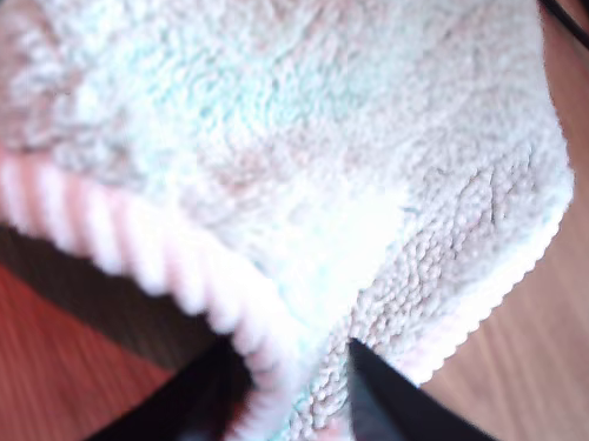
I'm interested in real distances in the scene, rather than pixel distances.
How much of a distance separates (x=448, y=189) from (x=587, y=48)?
0.14 m

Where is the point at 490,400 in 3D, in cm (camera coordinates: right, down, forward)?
(6.0, 5.5, 16.3)

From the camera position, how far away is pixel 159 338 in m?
0.13

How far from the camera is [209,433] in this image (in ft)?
0.34

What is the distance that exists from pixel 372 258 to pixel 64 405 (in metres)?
0.08

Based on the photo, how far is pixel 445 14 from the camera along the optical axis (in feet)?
0.47

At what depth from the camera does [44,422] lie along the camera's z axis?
0.378 ft

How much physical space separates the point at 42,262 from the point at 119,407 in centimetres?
3.9

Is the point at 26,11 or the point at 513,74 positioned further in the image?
the point at 513,74

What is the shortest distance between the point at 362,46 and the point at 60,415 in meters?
0.11

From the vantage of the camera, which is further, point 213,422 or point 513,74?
point 513,74

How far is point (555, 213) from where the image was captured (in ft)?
0.56

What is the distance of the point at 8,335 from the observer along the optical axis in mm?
119

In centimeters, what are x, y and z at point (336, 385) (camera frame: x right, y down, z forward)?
(1.0, 4.1, 13.1)

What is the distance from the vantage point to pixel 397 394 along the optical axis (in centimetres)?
9.9

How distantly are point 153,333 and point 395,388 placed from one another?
0.06 m

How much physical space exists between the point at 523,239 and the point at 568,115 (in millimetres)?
95

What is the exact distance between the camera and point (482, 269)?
0.16 metres

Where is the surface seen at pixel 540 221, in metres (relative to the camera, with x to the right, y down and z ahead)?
(0.075, 0.000, 0.167)

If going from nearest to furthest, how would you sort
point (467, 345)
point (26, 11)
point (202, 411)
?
point (26, 11)
point (202, 411)
point (467, 345)

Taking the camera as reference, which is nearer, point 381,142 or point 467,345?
point 381,142

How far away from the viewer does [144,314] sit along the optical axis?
0.434ft

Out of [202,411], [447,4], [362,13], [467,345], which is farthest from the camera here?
[467,345]
